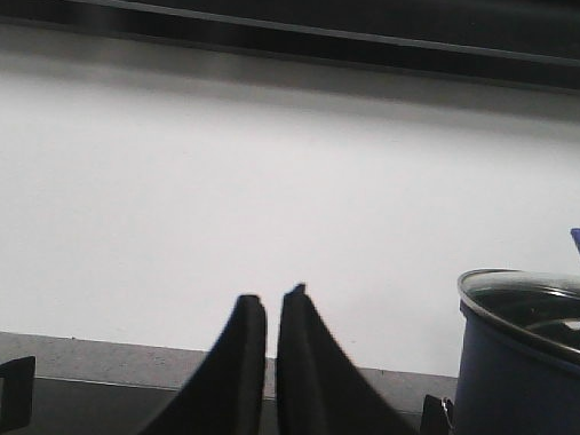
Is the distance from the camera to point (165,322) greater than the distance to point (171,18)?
Yes.
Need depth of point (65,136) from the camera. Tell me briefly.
Somewhere near 55 centimeters.
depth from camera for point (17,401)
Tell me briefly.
Around 39 centimeters.
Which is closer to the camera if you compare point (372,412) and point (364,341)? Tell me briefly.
Point (372,412) is closer to the camera.
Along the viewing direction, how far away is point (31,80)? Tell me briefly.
53 centimeters or so.
